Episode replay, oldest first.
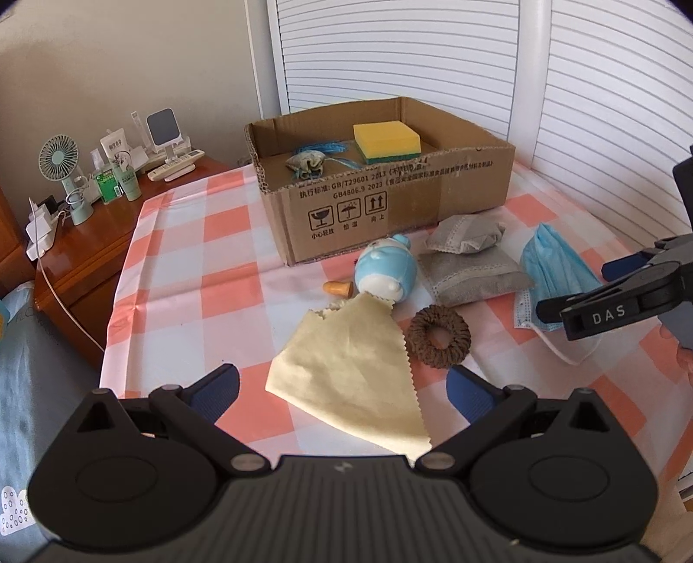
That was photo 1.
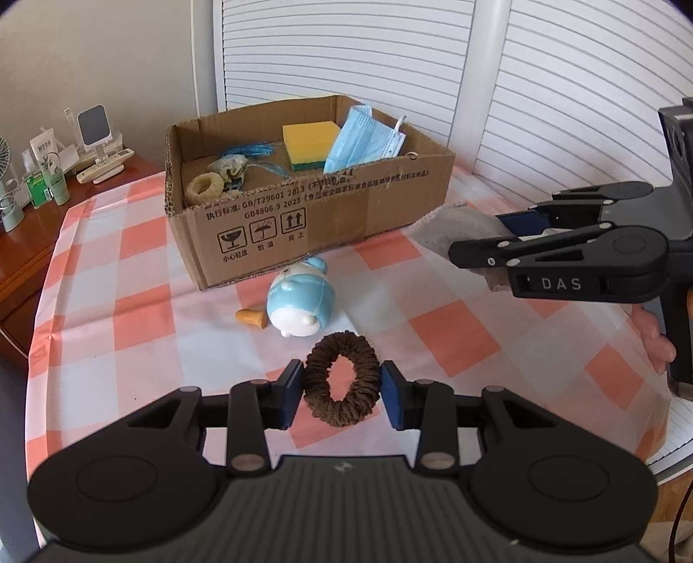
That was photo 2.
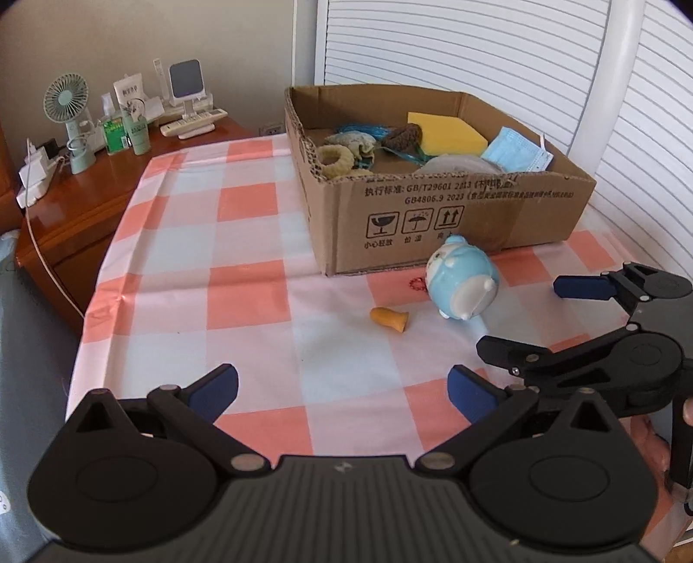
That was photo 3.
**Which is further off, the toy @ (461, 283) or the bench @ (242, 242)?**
The bench

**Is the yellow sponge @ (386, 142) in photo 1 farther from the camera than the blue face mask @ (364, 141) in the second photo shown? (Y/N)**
Y

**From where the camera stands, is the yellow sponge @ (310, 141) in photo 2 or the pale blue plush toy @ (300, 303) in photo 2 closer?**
The pale blue plush toy

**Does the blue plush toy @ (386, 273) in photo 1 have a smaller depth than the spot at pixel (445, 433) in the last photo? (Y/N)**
N

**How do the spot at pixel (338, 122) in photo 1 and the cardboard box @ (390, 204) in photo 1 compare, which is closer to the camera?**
The cardboard box @ (390, 204) in photo 1

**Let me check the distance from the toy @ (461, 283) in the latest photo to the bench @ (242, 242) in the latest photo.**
16.2 cm

